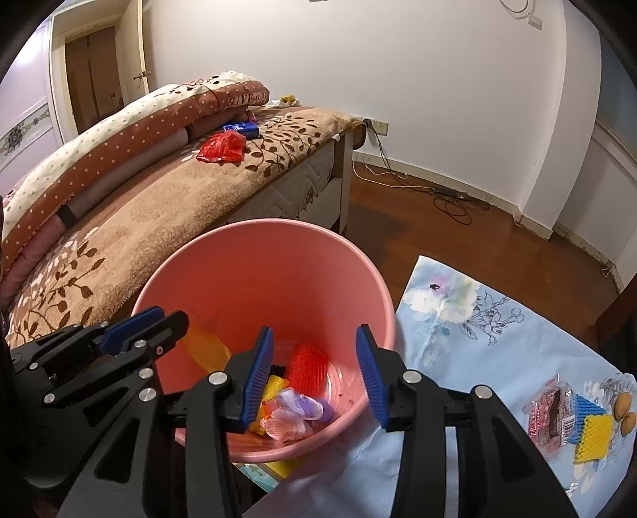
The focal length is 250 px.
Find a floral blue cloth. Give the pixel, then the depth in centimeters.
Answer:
(498, 359), 17.7 centimeters

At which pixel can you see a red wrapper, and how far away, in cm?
[221,148], 40.4 cm

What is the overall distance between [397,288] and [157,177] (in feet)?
2.760

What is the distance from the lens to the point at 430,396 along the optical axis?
0.213ft

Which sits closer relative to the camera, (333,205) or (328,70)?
(333,205)

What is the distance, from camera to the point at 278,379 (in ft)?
1.063

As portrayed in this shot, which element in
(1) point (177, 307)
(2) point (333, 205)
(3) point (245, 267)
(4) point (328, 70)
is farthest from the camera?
(4) point (328, 70)

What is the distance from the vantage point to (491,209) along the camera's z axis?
1251 millimetres

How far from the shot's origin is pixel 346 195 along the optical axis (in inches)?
36.52

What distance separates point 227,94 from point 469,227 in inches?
49.46

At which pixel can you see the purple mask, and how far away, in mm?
(303, 405), 284 mm

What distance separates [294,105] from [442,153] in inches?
40.39

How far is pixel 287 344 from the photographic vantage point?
0.371 metres

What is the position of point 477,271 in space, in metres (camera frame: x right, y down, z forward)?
(0.728, 0.002, 0.938)

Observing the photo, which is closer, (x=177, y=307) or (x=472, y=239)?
(x=177, y=307)

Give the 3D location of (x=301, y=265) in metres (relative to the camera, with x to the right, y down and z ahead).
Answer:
(-0.017, -0.005, 0.267)

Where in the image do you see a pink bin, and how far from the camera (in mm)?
[259, 271], 280 mm

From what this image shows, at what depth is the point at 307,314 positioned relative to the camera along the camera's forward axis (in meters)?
0.315

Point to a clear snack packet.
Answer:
(553, 411)

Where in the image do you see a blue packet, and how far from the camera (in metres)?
[241,128], 0.462 metres

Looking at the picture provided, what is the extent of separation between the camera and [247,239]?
25.9 centimetres

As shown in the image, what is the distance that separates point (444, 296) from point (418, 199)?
1.223 meters

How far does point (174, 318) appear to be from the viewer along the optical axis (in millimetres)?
135
